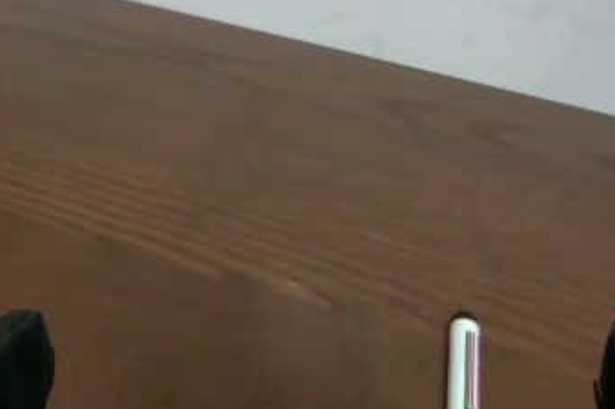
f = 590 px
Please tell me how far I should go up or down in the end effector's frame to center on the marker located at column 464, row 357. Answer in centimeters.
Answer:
Down by 15.5 cm.
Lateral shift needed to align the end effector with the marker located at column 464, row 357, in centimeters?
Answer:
Right by 7.2 cm.
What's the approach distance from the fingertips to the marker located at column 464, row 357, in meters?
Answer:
0.145 m.
